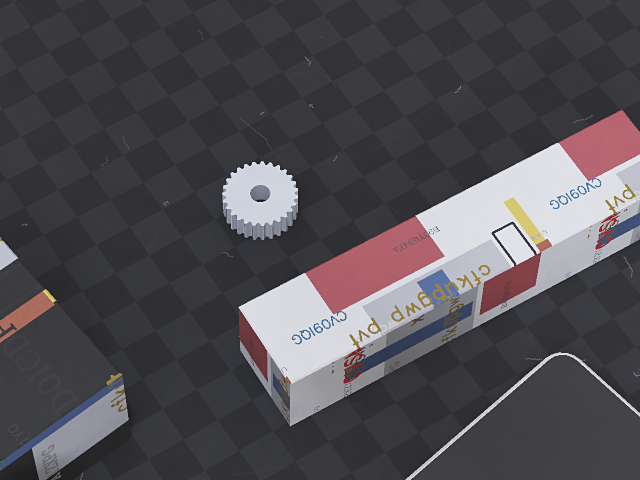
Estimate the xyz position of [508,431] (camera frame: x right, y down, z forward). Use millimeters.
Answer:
(82, 83, 1002)

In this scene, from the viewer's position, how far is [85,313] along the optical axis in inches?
40.93

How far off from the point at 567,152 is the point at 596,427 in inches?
4.94

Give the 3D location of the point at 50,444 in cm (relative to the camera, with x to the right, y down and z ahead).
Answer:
(-11.2, 8.5, 95.6)

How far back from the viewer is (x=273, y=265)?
1053mm

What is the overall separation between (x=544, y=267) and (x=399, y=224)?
68 millimetres

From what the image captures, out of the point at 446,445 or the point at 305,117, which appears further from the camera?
the point at 305,117

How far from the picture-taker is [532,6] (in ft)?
3.704

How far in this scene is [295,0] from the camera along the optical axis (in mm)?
1130

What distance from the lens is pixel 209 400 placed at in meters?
1.018

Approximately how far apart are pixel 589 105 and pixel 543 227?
0.106 meters

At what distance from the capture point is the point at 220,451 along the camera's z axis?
1.005m

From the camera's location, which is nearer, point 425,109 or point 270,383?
point 270,383

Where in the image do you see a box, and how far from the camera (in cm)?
(445, 270), 100.5 cm

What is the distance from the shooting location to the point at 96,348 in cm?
96.2

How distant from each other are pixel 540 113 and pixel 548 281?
97 millimetres

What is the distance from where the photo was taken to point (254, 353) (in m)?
1.008
